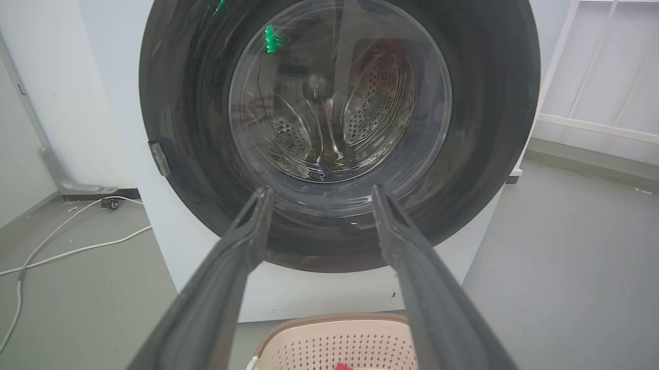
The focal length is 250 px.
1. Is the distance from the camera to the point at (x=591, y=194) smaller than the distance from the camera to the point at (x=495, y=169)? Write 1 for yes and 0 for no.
0
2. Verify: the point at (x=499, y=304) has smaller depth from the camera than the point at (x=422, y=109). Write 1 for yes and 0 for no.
0
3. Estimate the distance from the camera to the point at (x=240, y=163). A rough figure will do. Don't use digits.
Thirty-eight centimetres.
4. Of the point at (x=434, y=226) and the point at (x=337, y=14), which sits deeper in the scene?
The point at (x=434, y=226).
